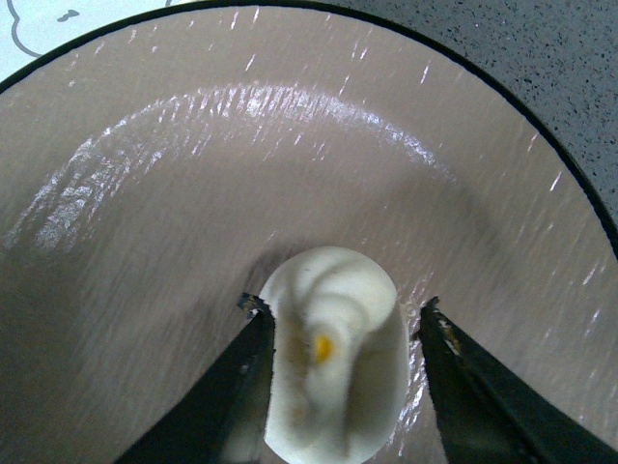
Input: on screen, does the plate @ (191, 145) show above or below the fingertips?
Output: above
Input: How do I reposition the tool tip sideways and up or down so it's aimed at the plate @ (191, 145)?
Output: 0.051 metres left / 0.029 metres up
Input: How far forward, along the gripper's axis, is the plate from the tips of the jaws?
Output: 0.058 metres
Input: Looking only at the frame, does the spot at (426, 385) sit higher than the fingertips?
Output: no
